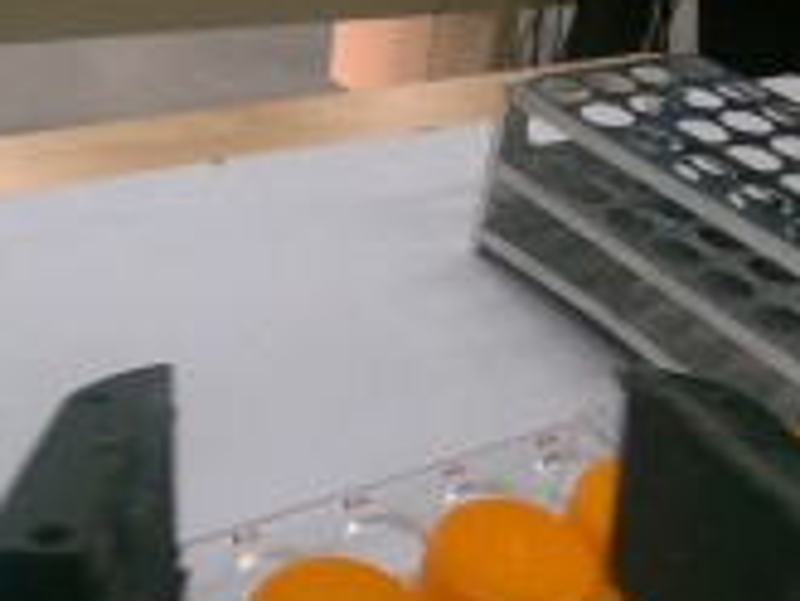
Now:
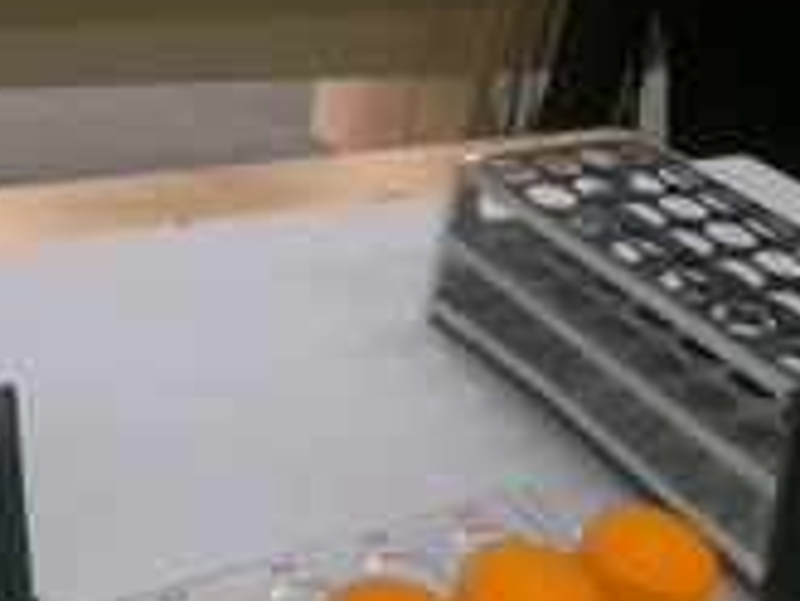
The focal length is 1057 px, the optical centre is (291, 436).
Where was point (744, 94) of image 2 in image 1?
[773, 29]
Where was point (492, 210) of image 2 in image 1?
[544, 134]
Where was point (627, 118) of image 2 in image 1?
[658, 47]
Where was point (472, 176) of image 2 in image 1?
[523, 99]
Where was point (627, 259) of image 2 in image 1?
[690, 177]
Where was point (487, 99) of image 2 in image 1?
[510, 35]
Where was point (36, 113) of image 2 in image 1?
[51, 67]
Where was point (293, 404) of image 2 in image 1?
[341, 342]
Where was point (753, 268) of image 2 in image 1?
out of view
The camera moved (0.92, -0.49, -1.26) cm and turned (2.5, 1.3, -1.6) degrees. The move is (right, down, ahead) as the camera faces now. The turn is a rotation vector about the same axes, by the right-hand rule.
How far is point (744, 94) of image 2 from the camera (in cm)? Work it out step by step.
Match in image 1: (773, 29)
Lens distortion: small
Corrected for the turn = (773, 29) rotated by (-2.5, -1.3, 1.6) degrees = (747, 98)
Disparity in y = 98 - 94 = 4 px, too small to triangulate
Depth: about 143.4 cm
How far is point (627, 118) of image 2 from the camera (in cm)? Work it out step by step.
Match in image 1: (658, 47)
Lens distortion: small
Corrected for the turn = (658, 47) rotated by (-2.5, -1.3, 1.6) degrees = (636, 111)
Disparity in x = 636 - 627 = 9 px, too small to triangulate
Depth: about 162.2 cm
